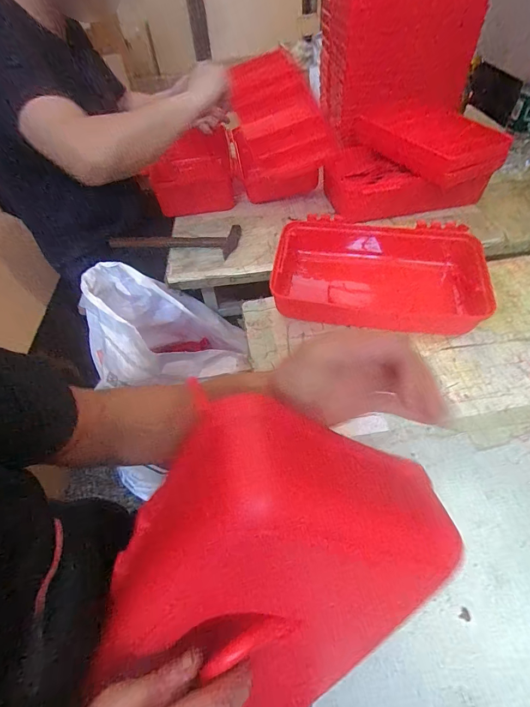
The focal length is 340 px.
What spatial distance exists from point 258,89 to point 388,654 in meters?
1.022

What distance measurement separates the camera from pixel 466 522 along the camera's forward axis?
0.402 metres

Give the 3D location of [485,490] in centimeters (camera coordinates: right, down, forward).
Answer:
(27.7, 17.1, 42.6)

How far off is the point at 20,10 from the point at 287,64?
1.832 ft

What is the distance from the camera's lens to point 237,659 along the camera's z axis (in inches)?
8.07

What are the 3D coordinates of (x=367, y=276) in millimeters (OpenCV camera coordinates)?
(220, -165, 725)

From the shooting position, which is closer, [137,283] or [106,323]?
[106,323]

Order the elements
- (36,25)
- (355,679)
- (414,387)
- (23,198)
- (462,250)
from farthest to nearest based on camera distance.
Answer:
(23,198) → (36,25) → (462,250) → (355,679) → (414,387)

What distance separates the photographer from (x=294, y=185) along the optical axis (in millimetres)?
822

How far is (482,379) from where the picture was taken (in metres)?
0.523

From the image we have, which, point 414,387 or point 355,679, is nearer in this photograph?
point 414,387

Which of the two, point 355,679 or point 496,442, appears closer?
point 355,679

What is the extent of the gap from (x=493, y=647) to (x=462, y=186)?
2.582ft

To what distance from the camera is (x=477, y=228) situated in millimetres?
742

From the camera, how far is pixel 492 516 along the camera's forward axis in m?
0.406

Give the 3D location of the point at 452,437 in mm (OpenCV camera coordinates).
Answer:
(261, 116, 472)

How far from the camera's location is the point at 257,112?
0.844 meters

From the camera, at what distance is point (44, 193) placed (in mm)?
974

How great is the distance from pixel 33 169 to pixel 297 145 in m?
0.729

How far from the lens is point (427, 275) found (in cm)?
67.9

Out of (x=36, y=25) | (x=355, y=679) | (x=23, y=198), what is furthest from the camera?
(x=23, y=198)

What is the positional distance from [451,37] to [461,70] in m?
0.089

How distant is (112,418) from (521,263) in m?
0.797
